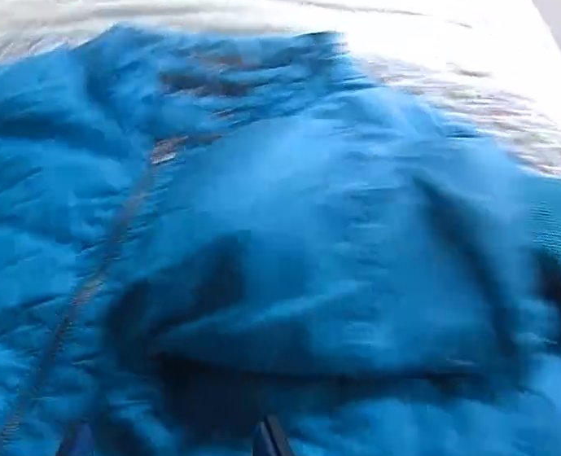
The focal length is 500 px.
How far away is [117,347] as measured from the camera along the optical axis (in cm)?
18.2

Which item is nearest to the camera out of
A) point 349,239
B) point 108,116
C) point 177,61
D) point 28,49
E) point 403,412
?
point 403,412

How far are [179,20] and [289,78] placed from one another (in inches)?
6.55

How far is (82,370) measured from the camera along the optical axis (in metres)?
0.177

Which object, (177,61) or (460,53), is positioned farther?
(460,53)

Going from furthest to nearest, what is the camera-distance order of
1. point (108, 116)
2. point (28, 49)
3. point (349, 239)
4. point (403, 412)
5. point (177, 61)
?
point (28, 49)
point (177, 61)
point (108, 116)
point (349, 239)
point (403, 412)

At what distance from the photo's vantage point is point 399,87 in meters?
0.342

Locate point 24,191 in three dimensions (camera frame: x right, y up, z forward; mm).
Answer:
(-136, 23, 244)

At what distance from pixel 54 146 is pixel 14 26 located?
0.269m

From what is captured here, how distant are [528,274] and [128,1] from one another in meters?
0.442

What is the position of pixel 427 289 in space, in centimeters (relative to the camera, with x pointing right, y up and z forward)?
(5.3, -2.0, 17.3)

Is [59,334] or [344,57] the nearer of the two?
[59,334]

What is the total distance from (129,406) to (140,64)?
0.774ft

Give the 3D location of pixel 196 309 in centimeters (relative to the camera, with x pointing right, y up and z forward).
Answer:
(-2.9, -2.8, 16.9)

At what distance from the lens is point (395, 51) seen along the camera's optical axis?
1.256ft

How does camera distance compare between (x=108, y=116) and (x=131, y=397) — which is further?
(x=108, y=116)

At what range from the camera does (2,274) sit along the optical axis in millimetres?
206

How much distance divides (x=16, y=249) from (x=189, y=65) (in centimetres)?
17.6

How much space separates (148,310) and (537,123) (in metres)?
0.309

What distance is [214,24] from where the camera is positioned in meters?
0.405

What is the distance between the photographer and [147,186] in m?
0.249

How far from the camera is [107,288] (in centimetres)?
20.4

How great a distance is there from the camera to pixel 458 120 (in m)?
0.290
